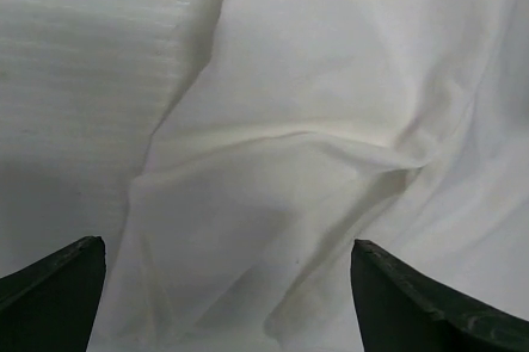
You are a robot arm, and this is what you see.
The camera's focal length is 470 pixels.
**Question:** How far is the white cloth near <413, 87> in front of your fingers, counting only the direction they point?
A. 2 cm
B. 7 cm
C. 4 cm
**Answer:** B

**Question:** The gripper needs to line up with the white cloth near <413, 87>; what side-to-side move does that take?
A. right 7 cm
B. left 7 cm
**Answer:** A

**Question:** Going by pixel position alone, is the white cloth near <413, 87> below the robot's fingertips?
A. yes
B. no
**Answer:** B

